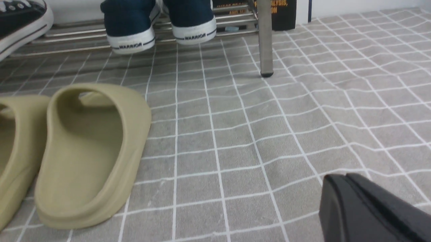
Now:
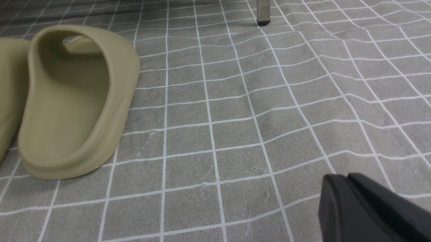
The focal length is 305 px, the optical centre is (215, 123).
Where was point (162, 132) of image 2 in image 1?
[172, 181]
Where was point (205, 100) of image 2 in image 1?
[214, 149]
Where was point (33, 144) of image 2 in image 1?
[48, 194]
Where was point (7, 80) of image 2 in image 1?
[27, 132]
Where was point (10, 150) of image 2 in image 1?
[25, 200]
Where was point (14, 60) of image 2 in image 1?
[34, 114]
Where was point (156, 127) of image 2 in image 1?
[166, 176]
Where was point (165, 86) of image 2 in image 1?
[174, 136]
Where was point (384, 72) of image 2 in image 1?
[386, 120]
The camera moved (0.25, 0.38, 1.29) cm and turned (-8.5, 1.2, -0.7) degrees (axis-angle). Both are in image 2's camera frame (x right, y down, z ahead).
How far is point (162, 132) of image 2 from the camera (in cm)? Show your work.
Match in image 1: (172, 181)
Lens distortion: small
With the camera's turn undone = (172, 181) rotated by (8.5, -1.2, 0.7) degrees = (166, 135)
Shift in x = 166 − 162 = 4 px, too small to triangulate
Depth by eye ≈ 32.7 cm
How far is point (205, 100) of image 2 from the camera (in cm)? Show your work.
Match in image 1: (214, 149)
Lens distortion: small
With the camera's turn undone = (214, 149) rotated by (8.5, -1.2, 0.7) degrees = (208, 104)
Shift in y = 104 − 100 = 4 px, too small to triangulate
Depth by eye ≈ 36.1 cm
